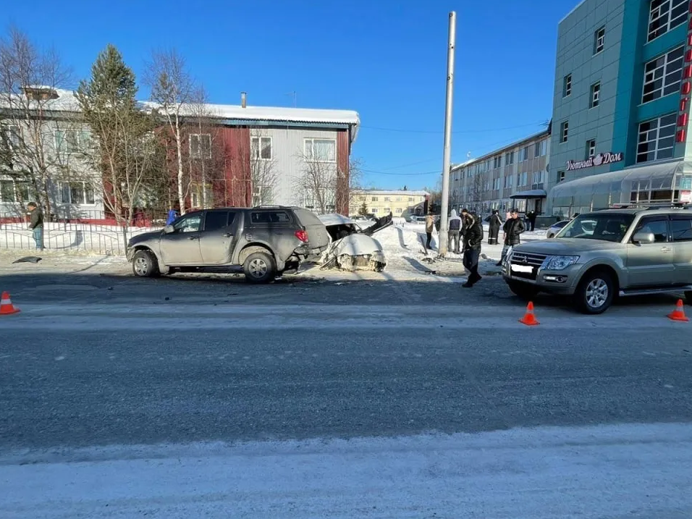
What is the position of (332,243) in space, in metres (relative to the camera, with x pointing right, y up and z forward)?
(-0.35, 0.46, 12.09)

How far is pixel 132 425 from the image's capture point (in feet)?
11.1

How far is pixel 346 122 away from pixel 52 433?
84.7 feet

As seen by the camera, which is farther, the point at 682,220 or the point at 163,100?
the point at 163,100

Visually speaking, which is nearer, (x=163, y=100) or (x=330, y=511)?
(x=330, y=511)

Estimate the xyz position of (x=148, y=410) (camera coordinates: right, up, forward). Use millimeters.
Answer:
(-1645, -1262, 3641)

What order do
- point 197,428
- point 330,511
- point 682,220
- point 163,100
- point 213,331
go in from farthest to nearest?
point 163,100 > point 682,220 > point 213,331 > point 197,428 > point 330,511

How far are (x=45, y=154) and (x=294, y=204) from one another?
45.7 ft

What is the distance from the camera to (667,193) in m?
21.5

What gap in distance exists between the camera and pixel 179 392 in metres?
3.98

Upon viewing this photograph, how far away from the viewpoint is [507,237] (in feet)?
42.4

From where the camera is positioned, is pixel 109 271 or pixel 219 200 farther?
pixel 219 200

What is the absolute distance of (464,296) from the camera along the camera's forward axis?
8680 millimetres

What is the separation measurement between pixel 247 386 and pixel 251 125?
25.6m

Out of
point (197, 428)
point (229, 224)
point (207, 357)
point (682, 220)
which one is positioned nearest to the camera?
point (197, 428)

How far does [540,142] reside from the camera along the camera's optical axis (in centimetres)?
4871

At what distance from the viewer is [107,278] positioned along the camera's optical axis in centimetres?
1075

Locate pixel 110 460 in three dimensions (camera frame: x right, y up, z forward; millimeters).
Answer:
(-1551, -1335, 2902)

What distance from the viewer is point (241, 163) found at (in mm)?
26967

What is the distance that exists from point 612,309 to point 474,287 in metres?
3.02

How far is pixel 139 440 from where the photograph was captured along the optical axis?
10.4ft

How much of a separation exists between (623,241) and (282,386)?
6.58m

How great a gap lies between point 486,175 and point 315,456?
71233 mm
